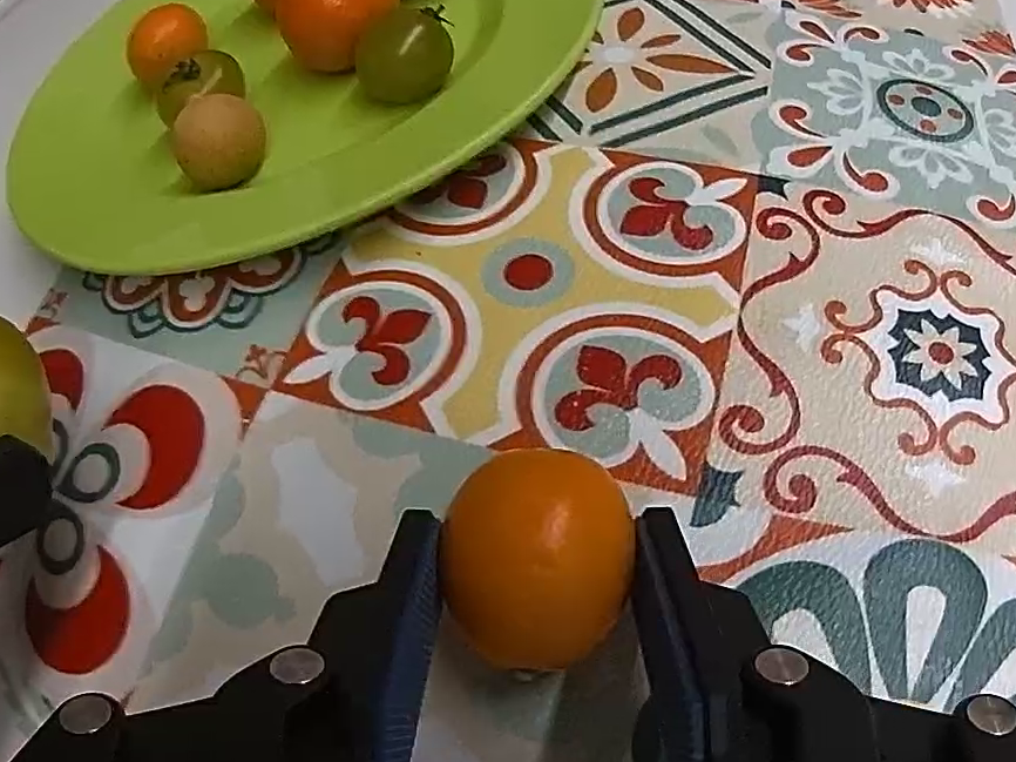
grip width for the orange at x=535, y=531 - 30 millimeters.
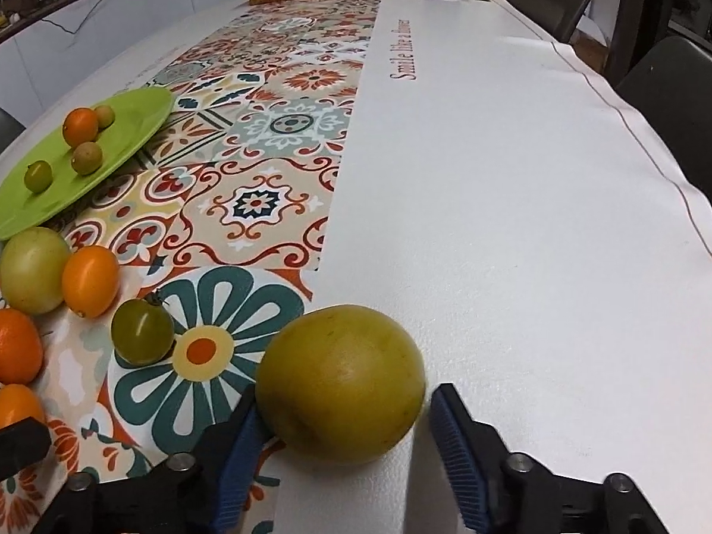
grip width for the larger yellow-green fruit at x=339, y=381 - 46 millimeters.
